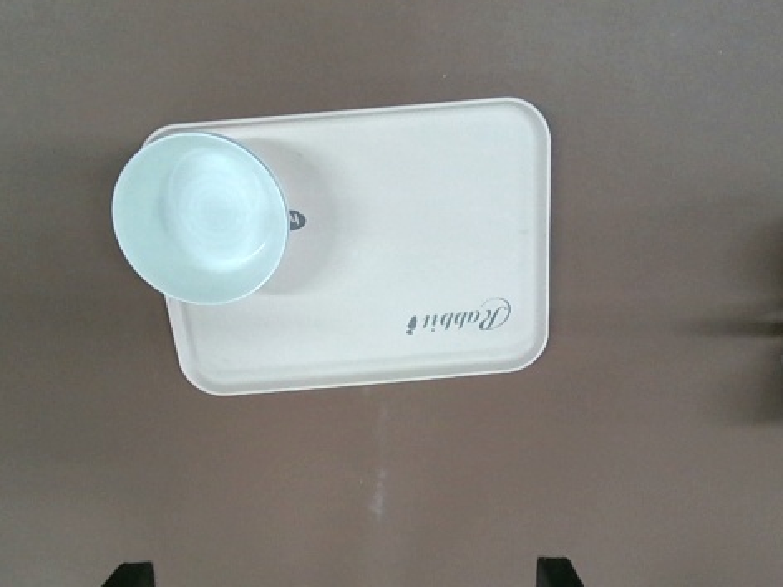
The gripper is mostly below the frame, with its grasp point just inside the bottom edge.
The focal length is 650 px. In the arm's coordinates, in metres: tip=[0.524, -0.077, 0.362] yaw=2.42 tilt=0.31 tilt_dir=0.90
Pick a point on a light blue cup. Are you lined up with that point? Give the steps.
Light blue cup: at (198, 206)
Where the gripper would land: (368, 227)
Error right in the picture ≈ -0.125 m
Error up in the picture ≈ 0.023 m
Picture right, in the arm's axes = (cos(yaw), sin(yaw)) = (cos(2.42), sin(2.42)) = (-0.751, 0.661)
Picture up, in the arm's axes = (-sin(yaw), cos(yaw)) = (-0.661, -0.751)
Move = error right * picture right + error up * picture up = -0.125 * (-0.751, 0.661) + 0.023 * (-0.661, -0.751) = (0.079, -0.100) m
New position = tip + move = (0.524, -0.077) + (0.079, -0.100) = (0.603, -0.177) m
Length of the move = sqrt(0.079^2 + (-0.100)^2) = 0.127 m
Lined up (within 0.02 m)? 0.127 >= 0.02, so no
